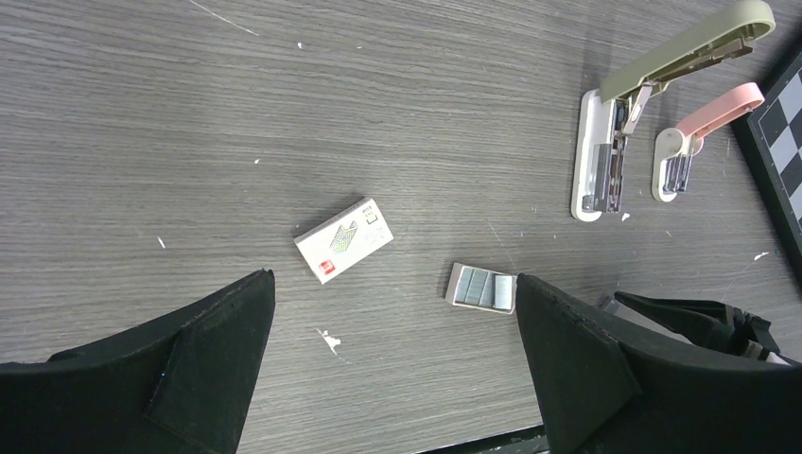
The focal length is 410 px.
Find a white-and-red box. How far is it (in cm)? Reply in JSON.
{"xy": [343, 240], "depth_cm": 25.0}
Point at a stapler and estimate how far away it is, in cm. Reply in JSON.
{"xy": [680, 139], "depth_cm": 34.6}
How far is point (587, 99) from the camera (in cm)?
31.8
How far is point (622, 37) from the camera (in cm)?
33.3
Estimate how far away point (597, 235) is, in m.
0.356
